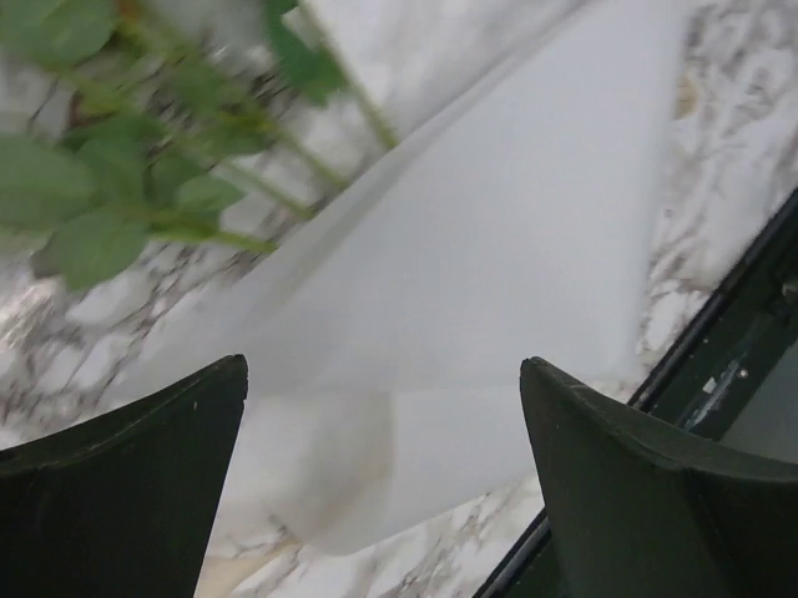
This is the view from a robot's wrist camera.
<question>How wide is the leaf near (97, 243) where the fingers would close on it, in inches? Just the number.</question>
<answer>1.4</answer>
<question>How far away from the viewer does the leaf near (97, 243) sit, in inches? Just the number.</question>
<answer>7.7</answer>
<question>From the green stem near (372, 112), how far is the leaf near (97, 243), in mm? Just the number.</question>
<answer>155</answer>
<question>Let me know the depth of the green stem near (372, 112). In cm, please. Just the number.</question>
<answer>27.3</answer>
